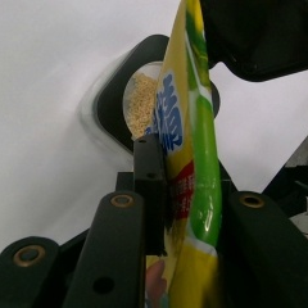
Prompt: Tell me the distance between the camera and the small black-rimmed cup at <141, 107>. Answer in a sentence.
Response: Seen from the camera, the small black-rimmed cup at <141, 107> lies at a depth of 17.9 cm.

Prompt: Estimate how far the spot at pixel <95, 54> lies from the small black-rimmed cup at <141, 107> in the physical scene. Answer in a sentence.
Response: The direct distance between the small black-rimmed cup at <141, 107> and the spot at pixel <95, 54> works out to 9.4 cm.

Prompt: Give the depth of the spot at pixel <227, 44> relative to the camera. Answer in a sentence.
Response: The spot at pixel <227, 44> lies at roughly 17.5 cm from the camera.

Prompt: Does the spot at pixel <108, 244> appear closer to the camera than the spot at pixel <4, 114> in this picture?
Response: Yes.

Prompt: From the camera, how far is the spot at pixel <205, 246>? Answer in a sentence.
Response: In camera coordinates, the spot at pixel <205, 246> has a depth of 6.9 cm.

